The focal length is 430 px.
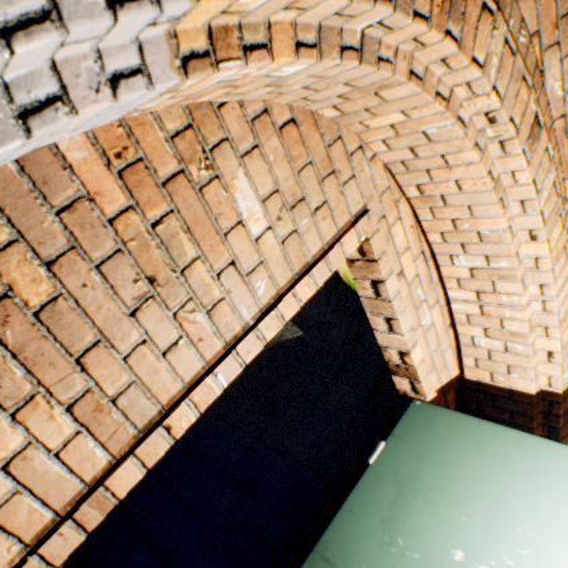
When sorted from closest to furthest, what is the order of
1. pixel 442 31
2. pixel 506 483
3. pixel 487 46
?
pixel 442 31 → pixel 487 46 → pixel 506 483

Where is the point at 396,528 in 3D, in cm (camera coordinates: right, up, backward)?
(48, -107, -185)

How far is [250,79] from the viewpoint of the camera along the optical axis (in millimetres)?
1069

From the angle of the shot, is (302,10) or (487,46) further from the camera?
(487,46)

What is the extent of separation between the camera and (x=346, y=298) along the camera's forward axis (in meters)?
3.51

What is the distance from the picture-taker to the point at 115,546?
2732mm

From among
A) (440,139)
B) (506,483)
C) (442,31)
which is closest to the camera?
(442,31)

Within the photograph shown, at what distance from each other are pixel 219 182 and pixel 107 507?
102 cm

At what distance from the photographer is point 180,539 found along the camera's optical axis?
2587 mm

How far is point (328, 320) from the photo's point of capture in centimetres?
359

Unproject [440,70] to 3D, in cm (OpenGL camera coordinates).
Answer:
(46, 63, -135)

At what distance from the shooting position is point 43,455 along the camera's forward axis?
3.39ft

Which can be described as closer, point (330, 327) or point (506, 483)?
point (506, 483)

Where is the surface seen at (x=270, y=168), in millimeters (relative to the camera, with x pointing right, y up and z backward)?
(-55, 389, -1487)

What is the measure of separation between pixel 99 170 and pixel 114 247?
0.20m

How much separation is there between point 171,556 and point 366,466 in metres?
1.39

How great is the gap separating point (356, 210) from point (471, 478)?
128 cm

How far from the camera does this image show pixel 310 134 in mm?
1604

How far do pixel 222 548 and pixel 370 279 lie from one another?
5.98 feet

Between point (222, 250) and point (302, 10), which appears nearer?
point (302, 10)

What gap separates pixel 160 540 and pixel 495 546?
200cm

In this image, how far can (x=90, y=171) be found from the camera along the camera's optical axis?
3.52ft

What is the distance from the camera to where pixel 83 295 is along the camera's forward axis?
3.54ft
